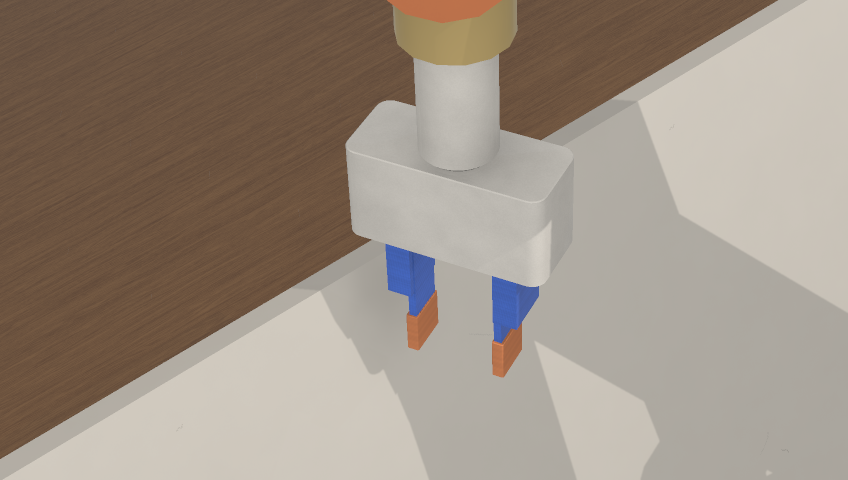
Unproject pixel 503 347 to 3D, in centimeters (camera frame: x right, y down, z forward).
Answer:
(4.4, 6.0, 109.6)

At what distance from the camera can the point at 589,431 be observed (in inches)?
50.11

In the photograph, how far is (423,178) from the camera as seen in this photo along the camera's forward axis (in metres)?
1.02

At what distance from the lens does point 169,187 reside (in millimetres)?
3383

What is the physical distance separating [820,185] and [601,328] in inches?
8.16

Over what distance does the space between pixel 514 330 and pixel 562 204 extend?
0.343ft

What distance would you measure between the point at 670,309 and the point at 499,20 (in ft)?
1.28

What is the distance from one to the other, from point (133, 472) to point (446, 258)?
0.21 m

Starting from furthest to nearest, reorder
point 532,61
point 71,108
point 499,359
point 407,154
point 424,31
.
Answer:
1. point 71,108
2. point 532,61
3. point 499,359
4. point 407,154
5. point 424,31

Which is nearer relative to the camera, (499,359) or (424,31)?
(424,31)

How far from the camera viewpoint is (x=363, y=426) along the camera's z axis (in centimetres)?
115.9

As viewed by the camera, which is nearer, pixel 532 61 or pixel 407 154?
pixel 407 154

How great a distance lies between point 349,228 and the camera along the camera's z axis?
3.06m

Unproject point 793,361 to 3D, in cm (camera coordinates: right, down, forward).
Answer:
(26.0, 8.5, 137.7)

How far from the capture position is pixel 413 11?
92.0cm

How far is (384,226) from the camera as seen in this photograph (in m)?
1.06

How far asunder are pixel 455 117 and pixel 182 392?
225mm

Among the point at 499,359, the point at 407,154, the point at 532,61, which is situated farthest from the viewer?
the point at 532,61

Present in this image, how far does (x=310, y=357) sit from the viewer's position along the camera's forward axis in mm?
1124

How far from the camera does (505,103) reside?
3329mm

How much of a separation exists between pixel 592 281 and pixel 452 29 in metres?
0.34

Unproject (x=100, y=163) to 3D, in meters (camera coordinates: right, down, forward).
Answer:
(-0.587, -0.139, 3.556)

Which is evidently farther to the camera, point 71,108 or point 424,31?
point 71,108
